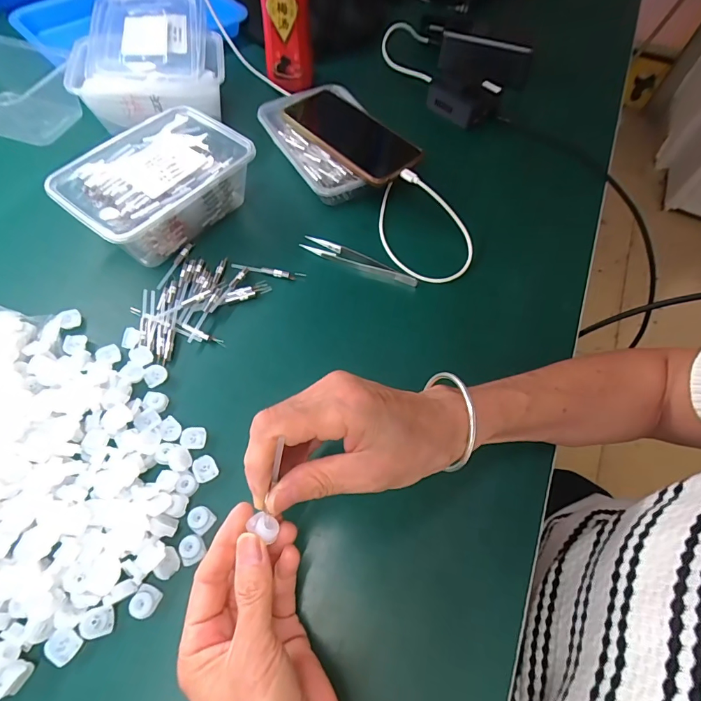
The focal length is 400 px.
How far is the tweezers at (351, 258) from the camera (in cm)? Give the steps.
Edges: (305, 239), (418, 283)
Actual size parallel to the image plane ≈ 12.3 cm
Size in the image = sqrt((418 - 305)^2 + (283 - 239)^2) = 121 px
Depth = focal length * actual size / size in the image = 400 * 12.3 / 121 = 40.7 cm
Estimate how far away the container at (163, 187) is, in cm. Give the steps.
Edges: (93, 232), (235, 130)
Actual size parallel to the image plane ≈ 17.6 cm
Size in the image = sqrt((235 - 93)^2 + (232 - 130)^2) = 175 px
Depth = focal length * actual size / size in the image = 400 * 17.6 / 175 = 40.2 cm
